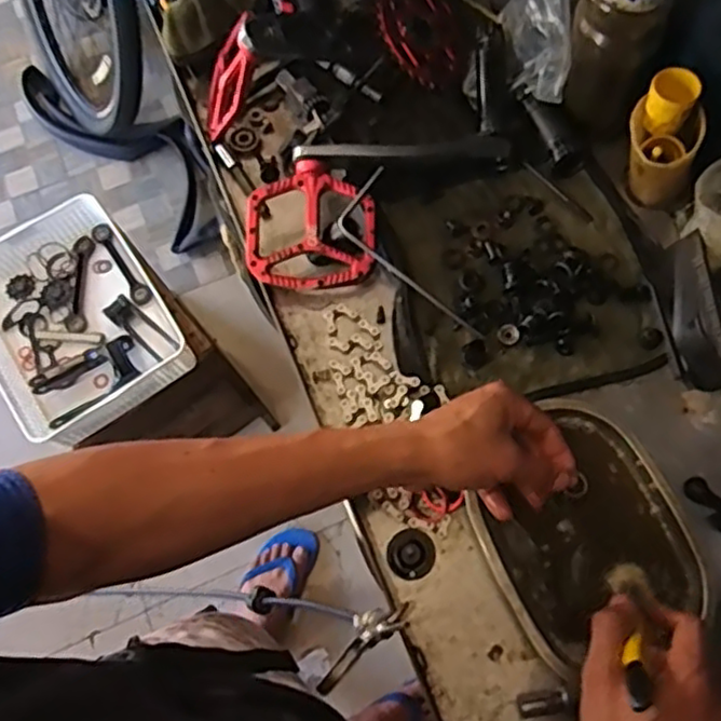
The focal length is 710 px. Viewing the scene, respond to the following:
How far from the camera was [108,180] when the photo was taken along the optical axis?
1.750 meters

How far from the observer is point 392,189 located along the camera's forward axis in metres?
0.659

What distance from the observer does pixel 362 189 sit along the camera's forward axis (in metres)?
0.630

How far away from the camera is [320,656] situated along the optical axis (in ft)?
4.488

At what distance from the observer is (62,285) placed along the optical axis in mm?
1187

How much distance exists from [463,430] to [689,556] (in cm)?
23.0

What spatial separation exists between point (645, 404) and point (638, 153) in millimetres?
220

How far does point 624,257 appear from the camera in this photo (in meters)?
0.631

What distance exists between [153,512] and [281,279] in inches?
10.62

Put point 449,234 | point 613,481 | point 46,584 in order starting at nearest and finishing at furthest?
point 46,584 → point 613,481 → point 449,234

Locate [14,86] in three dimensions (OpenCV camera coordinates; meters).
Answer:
(-0.863, -0.690, 1.856)

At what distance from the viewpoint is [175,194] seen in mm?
1736

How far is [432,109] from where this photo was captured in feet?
2.303

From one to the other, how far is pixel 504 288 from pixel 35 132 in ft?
5.151

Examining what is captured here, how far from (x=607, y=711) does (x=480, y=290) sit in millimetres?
348

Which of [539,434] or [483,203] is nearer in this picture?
[539,434]

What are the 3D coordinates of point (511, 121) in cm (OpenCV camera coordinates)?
(15.1, -23.9, 68.9)

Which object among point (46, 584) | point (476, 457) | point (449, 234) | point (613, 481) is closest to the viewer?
point (46, 584)

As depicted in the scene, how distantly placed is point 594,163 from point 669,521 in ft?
1.084

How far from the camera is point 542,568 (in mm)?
562

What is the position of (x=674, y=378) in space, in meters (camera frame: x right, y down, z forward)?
(0.274, 0.016, 0.597)

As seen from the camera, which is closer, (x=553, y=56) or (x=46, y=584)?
(x=46, y=584)

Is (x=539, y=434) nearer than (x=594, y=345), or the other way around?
(x=539, y=434)
